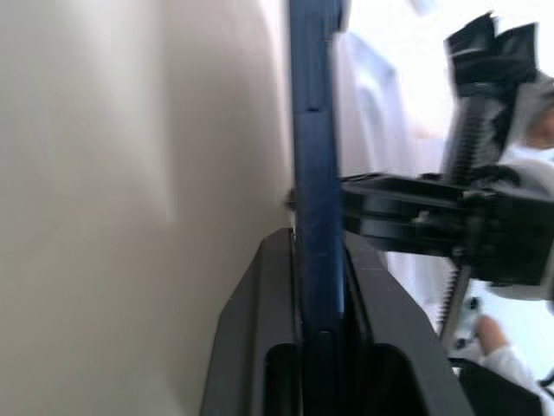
camera depth of point (278, 279):
7.1 cm
camera depth of point (363, 224):
13.0 cm
proximity winner point (295, 281) vs point (477, 133):
Point (295, 281)
